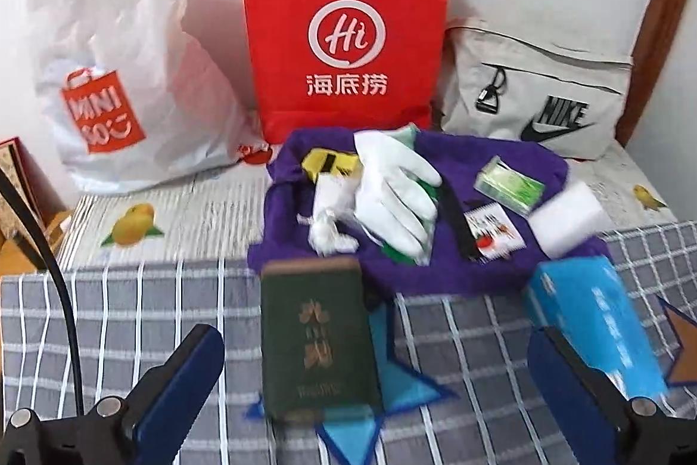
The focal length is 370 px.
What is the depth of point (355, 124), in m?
0.458
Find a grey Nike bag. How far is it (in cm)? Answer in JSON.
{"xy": [512, 83], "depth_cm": 43.4}
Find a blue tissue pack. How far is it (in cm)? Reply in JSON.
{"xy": [578, 295], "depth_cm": 28.3}
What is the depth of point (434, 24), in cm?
36.8
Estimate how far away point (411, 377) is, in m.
0.286
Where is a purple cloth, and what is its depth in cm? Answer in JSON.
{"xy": [456, 158], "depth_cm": 46.3}
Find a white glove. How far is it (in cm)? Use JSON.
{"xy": [393, 206], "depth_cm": 33.9}
